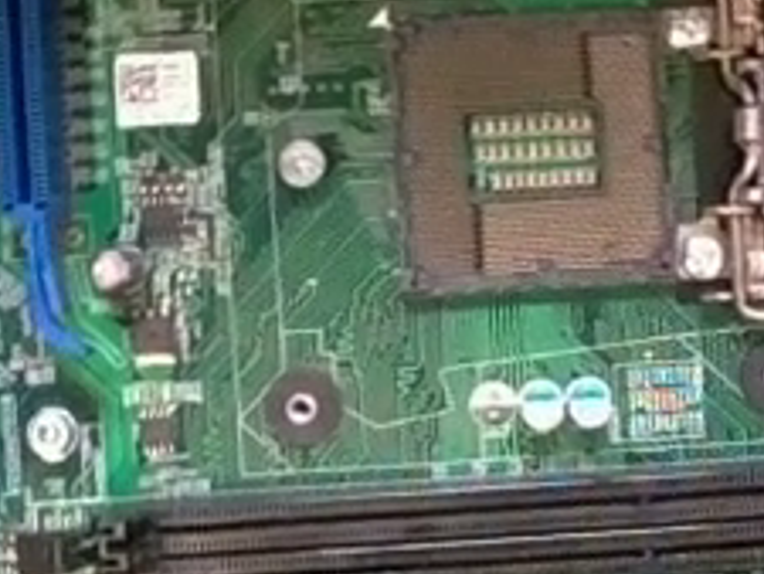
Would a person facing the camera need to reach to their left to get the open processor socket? yes
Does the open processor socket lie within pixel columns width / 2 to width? yes
